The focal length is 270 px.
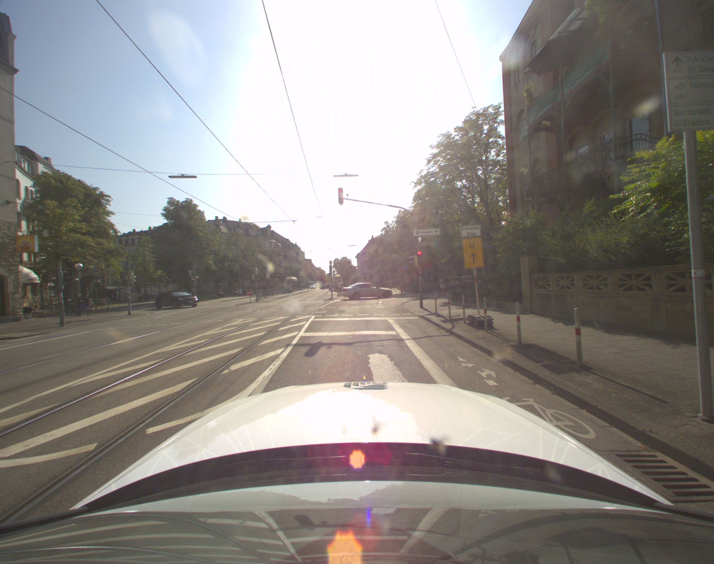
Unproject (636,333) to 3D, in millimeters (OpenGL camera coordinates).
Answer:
(5819, -1122, -5666)

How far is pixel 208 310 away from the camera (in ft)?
65.9

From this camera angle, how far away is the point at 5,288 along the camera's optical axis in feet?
51.4

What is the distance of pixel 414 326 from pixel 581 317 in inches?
183

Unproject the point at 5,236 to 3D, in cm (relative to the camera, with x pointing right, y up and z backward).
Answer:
(-2092, 255, -1570)

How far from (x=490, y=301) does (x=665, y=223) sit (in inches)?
259

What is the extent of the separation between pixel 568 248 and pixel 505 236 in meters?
3.29

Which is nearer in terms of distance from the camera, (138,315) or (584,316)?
(584,316)

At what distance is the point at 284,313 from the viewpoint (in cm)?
1451

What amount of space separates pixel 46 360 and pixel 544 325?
12430 mm

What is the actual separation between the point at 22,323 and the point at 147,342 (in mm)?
15628

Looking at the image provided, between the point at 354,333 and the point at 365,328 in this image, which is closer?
the point at 354,333

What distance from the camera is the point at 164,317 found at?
55.3ft

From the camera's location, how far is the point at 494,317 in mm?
9105

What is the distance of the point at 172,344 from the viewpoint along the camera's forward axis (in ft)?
24.2

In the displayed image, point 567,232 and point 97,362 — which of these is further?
point 567,232

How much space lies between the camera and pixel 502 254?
1134 cm

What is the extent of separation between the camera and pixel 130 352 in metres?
6.66

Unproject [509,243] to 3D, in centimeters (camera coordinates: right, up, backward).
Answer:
(592, 147, -1071)

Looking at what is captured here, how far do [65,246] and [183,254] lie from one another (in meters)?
12.1

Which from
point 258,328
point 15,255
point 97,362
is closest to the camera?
point 97,362

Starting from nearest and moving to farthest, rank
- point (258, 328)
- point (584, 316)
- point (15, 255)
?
point (584, 316), point (258, 328), point (15, 255)

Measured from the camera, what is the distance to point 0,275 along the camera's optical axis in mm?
15395
